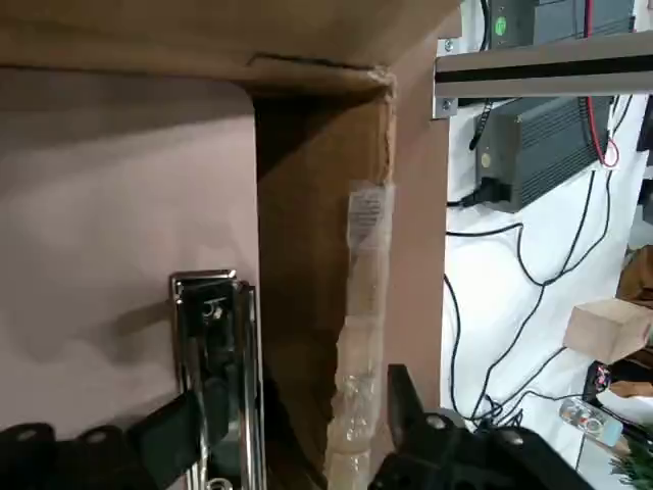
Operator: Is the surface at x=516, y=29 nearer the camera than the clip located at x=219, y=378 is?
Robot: No
